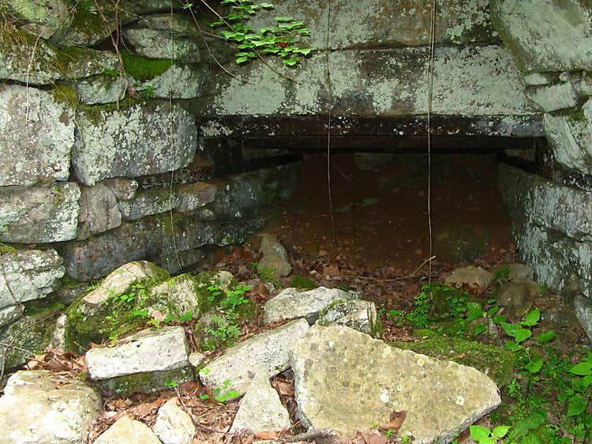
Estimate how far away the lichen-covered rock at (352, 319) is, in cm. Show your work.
Endpoints: (319, 314), (380, 327)
Actual size: about 37.1 cm
Size in pixels = sqrt((380 - 319)^2 + (327 - 314)^2) = 62 px
Focal length: about 640 px
Distance from the camera = focal length * actual size / size in pixels = 640 * 37.1 / 62 = 383.0 cm
